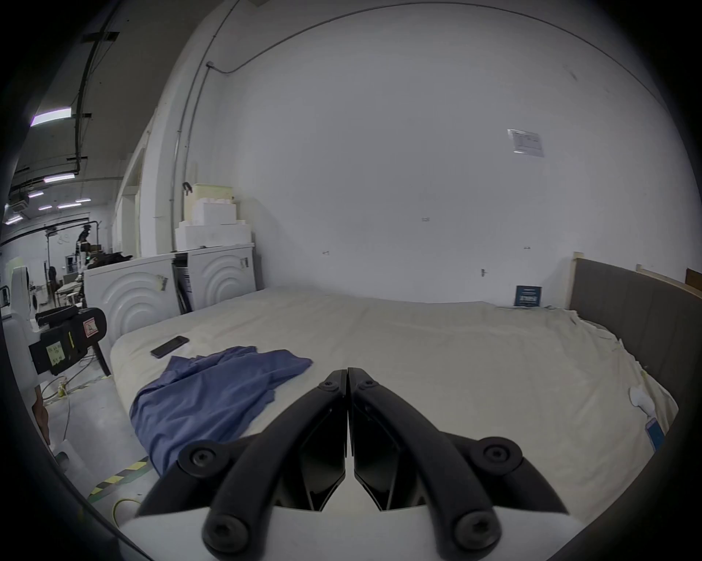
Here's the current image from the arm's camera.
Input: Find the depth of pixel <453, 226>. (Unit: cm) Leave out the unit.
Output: 105.0
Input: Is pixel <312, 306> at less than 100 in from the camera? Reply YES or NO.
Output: YES.
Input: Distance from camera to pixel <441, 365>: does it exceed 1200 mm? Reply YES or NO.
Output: NO.
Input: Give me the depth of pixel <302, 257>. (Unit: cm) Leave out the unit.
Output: 147.3
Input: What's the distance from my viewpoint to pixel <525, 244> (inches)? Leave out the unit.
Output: 35.2
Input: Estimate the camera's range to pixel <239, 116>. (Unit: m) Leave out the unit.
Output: 1.468
